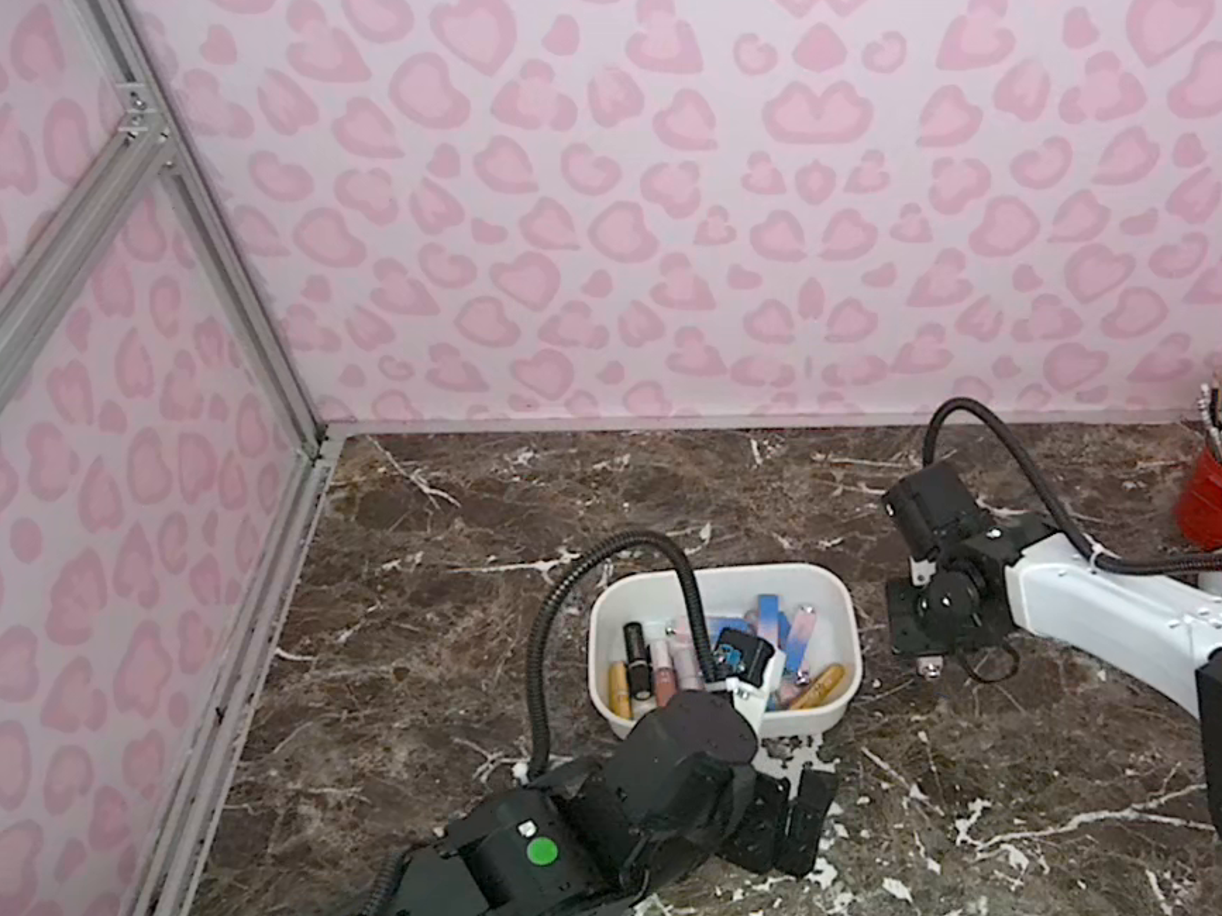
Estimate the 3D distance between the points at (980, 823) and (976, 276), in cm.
56.8
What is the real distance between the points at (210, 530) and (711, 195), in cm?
61.9
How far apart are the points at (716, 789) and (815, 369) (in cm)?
73.3
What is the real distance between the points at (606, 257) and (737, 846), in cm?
66.8
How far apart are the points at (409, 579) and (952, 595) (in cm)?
61.2
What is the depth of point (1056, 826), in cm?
92.6
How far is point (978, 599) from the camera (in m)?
0.734
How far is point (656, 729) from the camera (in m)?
0.558
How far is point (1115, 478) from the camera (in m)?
1.190
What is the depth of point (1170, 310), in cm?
116.8
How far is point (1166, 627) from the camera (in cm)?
59.8
